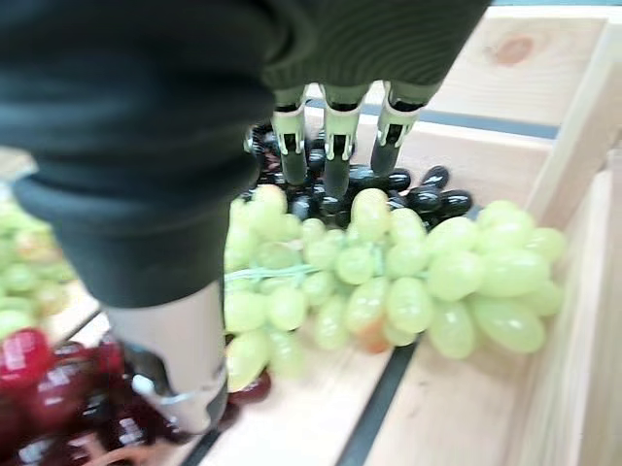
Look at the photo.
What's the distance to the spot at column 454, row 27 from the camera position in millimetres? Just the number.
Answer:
63
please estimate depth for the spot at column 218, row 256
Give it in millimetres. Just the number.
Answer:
67
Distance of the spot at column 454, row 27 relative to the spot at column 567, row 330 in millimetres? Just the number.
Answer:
130
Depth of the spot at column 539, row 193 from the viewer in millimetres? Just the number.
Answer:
217
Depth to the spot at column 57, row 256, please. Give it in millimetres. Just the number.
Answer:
238
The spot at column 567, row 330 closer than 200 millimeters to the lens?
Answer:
yes
